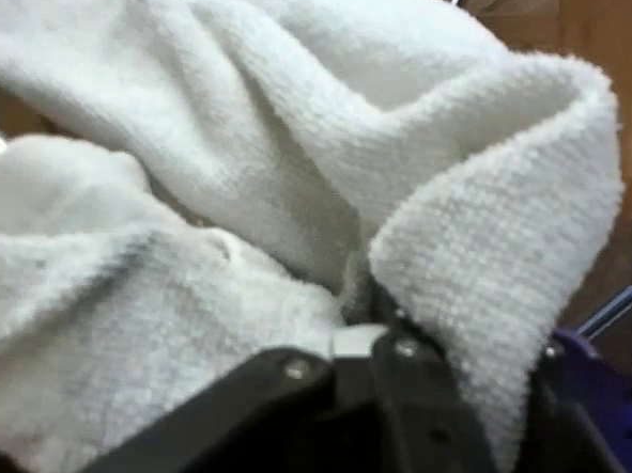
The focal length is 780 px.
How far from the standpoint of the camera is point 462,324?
0.429 ft

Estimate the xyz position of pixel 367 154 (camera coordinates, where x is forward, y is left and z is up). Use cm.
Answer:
(15.1, -1.0, 1.6)

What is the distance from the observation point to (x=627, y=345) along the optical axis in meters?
1.72

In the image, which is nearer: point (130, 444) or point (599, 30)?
point (130, 444)

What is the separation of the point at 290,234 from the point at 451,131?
0.154 ft

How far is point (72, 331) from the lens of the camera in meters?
0.15

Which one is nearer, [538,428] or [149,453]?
[149,453]

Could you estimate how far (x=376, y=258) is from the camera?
0.471 feet

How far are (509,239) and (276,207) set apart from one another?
59 millimetres

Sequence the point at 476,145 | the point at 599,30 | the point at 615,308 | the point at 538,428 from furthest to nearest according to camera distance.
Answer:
the point at 615,308, the point at 599,30, the point at 476,145, the point at 538,428

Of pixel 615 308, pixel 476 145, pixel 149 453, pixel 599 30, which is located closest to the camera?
pixel 149 453

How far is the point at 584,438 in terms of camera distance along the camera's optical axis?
0.10 metres

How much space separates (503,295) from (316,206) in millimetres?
53

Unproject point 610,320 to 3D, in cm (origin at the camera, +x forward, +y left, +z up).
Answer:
(167.7, -61.6, -17.7)

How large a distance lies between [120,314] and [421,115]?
2.70 inches

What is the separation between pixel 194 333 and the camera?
5.96 inches

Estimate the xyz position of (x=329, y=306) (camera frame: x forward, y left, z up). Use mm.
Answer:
(162, -3, -15)

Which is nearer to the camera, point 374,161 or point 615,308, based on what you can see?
point 374,161

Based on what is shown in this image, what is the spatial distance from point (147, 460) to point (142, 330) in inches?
2.18

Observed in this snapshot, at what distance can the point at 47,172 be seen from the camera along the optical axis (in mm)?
165

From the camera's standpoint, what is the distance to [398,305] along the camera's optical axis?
0.468ft

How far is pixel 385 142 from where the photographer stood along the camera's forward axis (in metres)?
0.15
